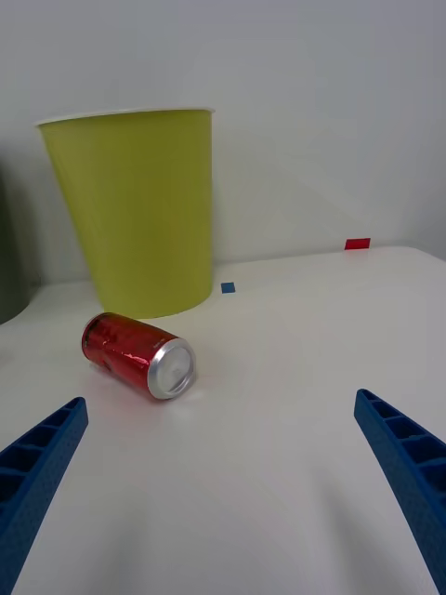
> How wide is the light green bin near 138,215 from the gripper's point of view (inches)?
About 6.5 in across.
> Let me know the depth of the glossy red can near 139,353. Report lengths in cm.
I'd say 29.4 cm.
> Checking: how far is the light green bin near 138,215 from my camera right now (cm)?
Roughly 39.1 cm from the viewpoint.
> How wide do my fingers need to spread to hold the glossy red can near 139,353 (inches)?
2.1 in wide.
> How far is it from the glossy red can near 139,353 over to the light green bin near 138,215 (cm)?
Best guess: 16.7 cm.
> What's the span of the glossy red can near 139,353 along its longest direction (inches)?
around 4.4 in
